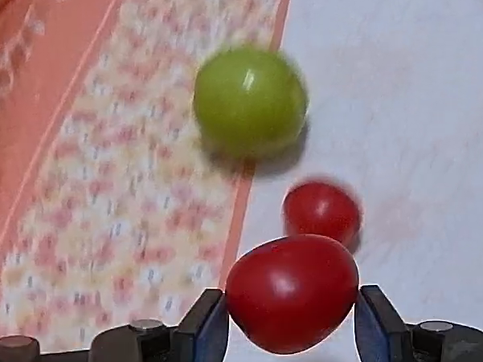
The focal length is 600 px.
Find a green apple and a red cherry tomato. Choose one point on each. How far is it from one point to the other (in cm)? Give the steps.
Green apple: pixel (247, 97), depth ≈ 26.1 cm
Red cherry tomato: pixel (292, 289), depth ≈ 13.8 cm
Difference in the image plane ≈ 6.2 cm
Depth difference = 26.1 - 13.8 = 12.3 cm
Distance = √(difference in the image plane² + depth difference²) = √(6.2² + 12.3²) = 13.8 cm
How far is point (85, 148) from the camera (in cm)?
29.6
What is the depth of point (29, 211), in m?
0.270
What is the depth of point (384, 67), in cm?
32.9
